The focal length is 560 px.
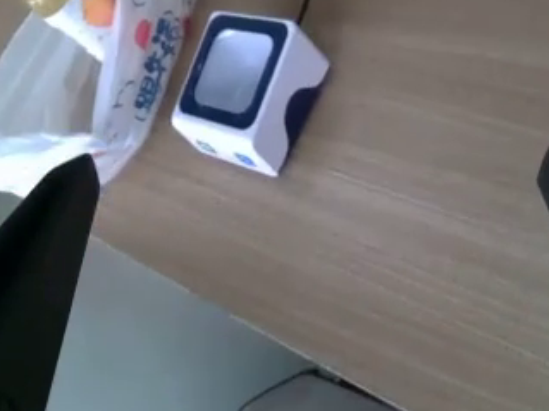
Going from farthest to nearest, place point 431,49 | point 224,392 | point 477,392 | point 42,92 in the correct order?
1. point 224,392
2. point 42,92
3. point 431,49
4. point 477,392

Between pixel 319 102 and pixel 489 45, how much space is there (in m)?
0.133

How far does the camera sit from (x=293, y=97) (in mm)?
433

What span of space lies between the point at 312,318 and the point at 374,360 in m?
0.052

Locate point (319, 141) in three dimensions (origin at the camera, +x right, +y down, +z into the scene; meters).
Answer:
(0.035, -0.050, 0.439)

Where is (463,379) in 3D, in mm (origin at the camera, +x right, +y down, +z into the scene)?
(111, 102, 331)

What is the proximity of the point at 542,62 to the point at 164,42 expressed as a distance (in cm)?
33.3

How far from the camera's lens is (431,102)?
0.407m

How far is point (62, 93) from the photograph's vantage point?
58.5cm

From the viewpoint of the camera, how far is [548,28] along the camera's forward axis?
1.266ft

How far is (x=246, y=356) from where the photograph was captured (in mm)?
1209

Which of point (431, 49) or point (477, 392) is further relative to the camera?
point (431, 49)

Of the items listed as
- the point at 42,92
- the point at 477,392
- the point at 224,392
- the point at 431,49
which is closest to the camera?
the point at 477,392

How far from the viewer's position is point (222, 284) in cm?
43.4

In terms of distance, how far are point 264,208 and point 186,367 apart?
3.066ft

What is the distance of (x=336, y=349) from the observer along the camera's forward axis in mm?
373

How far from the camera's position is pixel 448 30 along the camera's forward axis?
42.2cm

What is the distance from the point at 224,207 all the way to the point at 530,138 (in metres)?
0.232

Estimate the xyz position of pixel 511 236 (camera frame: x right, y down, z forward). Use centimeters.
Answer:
(14.6, 1.9, 34.6)

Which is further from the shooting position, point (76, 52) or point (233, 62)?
point (76, 52)

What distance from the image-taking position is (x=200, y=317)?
1.308 m

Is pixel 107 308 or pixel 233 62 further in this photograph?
pixel 107 308

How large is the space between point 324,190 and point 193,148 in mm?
141
